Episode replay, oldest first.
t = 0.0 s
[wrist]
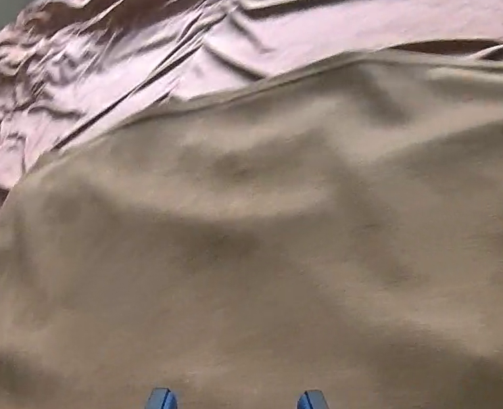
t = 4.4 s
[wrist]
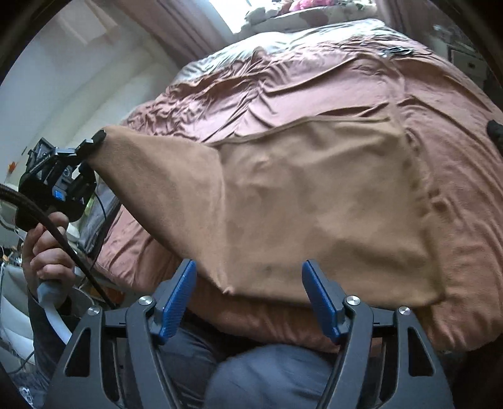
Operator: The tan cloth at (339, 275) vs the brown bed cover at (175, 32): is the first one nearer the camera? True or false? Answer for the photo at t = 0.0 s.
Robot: true
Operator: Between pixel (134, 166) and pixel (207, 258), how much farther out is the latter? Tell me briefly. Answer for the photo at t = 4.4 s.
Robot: 1.4 inches, approximately.
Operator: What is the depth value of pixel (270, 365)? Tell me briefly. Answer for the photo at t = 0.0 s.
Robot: Depth: 6.3 inches.
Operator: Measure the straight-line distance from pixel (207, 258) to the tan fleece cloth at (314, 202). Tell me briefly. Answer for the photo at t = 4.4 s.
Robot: approx 5.6 inches
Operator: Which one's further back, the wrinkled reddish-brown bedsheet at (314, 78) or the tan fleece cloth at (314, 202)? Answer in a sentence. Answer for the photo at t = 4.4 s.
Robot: The more distant is the wrinkled reddish-brown bedsheet.
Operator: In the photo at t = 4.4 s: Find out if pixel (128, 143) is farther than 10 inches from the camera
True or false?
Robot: false
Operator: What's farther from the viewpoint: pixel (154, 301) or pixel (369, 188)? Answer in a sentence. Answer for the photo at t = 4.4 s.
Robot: Pixel (369, 188) is the farther one.
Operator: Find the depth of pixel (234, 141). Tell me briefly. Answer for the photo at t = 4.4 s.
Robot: Roughly 14.7 inches.
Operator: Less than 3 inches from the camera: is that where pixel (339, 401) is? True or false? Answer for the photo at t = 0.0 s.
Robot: false
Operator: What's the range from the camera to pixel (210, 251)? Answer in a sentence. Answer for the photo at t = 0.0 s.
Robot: It's 8.7 inches away.
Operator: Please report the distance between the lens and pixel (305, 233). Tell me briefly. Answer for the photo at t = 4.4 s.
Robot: Somewhere near 8.1 inches.
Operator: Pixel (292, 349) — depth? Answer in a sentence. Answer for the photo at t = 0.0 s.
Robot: That's 6.4 inches.
